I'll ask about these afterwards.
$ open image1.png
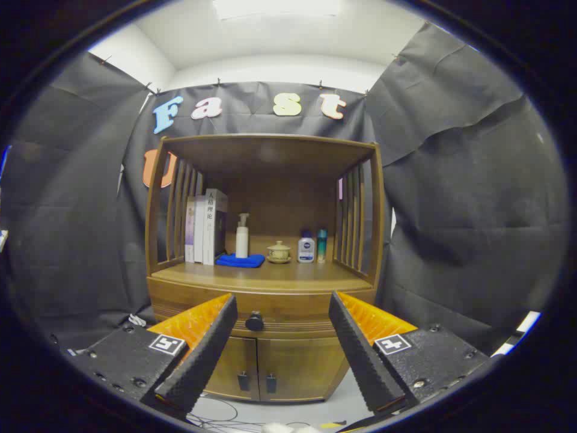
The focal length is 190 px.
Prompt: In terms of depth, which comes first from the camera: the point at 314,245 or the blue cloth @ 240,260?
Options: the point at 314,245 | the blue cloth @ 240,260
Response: the blue cloth @ 240,260

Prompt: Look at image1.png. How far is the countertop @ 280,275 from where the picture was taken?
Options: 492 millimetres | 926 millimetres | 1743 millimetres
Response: 492 millimetres

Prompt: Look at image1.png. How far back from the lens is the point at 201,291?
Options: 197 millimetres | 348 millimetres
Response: 348 millimetres

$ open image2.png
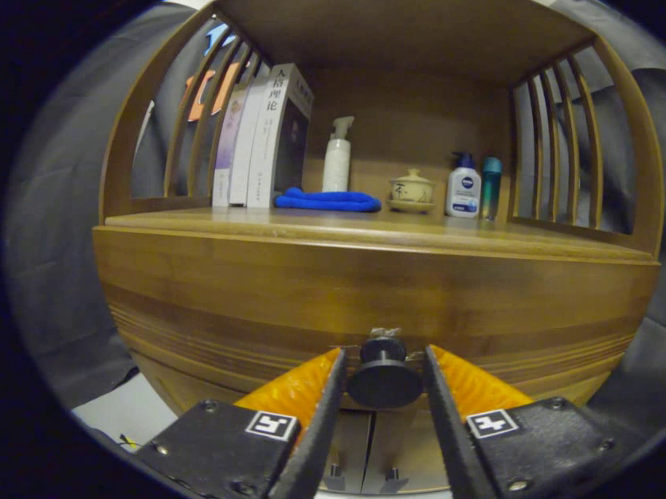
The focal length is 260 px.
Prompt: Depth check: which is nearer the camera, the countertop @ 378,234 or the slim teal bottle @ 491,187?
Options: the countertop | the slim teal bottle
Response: the countertop

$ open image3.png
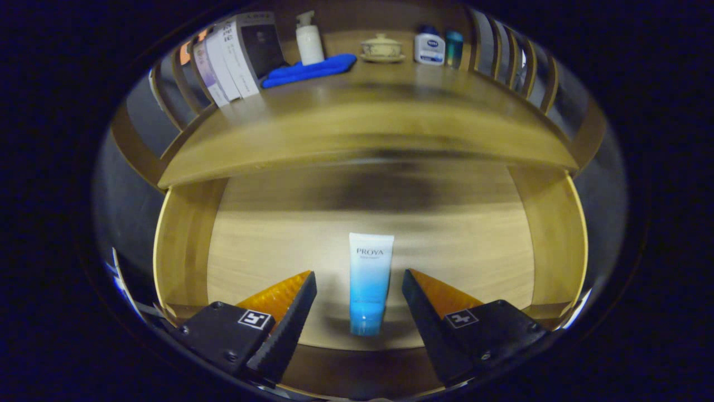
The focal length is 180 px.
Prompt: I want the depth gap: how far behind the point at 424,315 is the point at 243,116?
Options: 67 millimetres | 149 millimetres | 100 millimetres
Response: 67 millimetres

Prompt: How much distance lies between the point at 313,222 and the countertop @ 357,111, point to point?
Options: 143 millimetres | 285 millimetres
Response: 143 millimetres

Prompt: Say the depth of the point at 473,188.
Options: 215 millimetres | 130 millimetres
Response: 215 millimetres

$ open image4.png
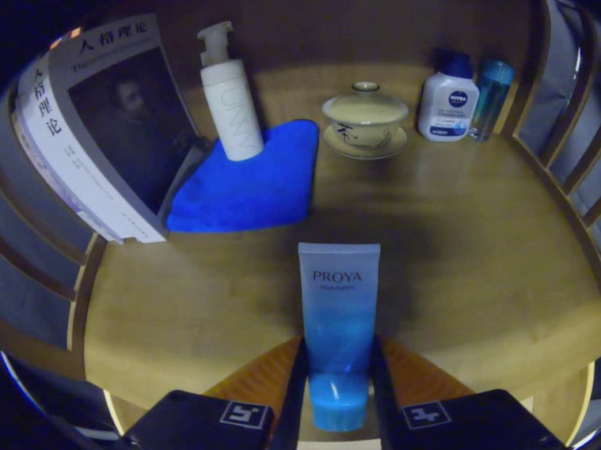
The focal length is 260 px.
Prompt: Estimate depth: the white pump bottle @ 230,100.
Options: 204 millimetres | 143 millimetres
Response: 204 millimetres

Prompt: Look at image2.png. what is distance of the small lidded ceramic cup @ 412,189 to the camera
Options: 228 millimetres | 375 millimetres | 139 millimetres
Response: 375 millimetres

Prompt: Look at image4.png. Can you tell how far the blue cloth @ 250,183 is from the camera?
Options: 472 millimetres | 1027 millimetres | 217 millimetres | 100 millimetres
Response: 217 millimetres

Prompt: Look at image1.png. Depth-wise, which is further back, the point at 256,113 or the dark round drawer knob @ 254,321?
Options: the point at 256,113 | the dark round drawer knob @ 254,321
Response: the point at 256,113

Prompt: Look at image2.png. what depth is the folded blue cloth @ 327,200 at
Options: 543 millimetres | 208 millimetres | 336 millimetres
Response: 336 millimetres

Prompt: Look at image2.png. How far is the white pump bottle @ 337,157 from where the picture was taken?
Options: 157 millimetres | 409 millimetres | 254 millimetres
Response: 409 millimetres

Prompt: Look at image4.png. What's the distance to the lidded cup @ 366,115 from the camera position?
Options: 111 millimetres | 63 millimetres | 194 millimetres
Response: 194 millimetres

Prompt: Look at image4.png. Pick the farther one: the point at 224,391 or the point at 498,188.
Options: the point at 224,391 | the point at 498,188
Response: the point at 498,188

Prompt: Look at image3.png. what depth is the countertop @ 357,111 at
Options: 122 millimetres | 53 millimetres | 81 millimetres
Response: 122 millimetres

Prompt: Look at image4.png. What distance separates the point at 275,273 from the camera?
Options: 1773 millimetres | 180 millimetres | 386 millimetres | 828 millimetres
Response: 180 millimetres

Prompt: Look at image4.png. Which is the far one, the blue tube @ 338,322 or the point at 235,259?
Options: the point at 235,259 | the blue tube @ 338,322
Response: the point at 235,259

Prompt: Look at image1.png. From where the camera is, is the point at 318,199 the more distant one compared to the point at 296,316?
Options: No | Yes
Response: Yes

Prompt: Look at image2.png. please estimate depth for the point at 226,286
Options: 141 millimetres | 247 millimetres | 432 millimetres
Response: 141 millimetres

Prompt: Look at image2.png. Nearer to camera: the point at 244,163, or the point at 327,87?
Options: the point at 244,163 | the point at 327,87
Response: the point at 244,163

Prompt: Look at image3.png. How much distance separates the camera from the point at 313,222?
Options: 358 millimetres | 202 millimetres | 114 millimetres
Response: 202 millimetres

